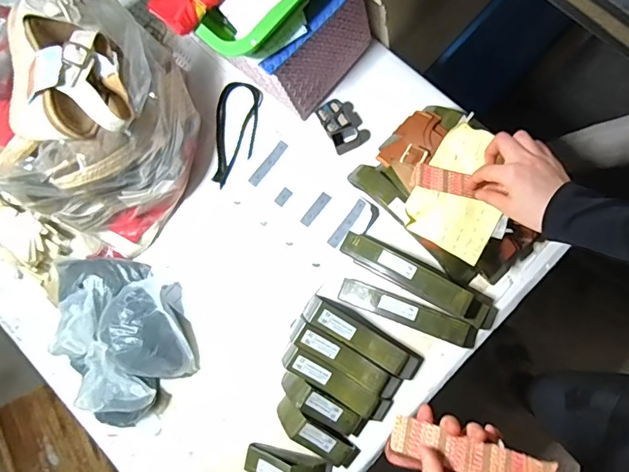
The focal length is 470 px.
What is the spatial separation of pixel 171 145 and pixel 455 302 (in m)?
0.42

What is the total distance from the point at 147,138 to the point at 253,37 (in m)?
0.18

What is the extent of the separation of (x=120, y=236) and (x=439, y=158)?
45.4 centimetres

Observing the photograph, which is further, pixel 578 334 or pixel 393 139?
pixel 578 334

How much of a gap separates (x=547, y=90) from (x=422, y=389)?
1069mm

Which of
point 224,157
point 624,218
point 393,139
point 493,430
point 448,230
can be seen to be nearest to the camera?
point 493,430

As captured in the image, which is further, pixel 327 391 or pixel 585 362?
pixel 585 362

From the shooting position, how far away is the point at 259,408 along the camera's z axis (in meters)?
0.65

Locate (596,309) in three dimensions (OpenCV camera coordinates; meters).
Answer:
(0.821, 0.213, 1.293)

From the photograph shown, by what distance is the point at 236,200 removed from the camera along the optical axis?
70.5cm

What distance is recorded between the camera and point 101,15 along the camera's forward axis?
1.950ft

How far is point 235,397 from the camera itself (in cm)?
66.2

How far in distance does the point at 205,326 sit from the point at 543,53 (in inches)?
45.98

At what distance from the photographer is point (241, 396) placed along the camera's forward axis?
2.170ft

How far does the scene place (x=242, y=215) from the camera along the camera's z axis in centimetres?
69.8

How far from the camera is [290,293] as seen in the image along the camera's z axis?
67.4 centimetres

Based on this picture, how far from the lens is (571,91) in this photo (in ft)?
4.19

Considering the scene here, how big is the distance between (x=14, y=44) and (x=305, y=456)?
1.984 ft

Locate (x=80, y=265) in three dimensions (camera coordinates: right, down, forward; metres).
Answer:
(-0.313, 0.040, 0.675)

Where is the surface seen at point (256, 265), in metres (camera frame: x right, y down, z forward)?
(-0.081, 0.043, 0.687)

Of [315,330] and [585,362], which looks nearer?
[315,330]

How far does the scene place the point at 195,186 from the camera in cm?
72.9

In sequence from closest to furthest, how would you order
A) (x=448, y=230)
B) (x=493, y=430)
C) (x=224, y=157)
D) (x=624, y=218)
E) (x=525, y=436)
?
(x=493, y=430), (x=624, y=218), (x=448, y=230), (x=224, y=157), (x=525, y=436)
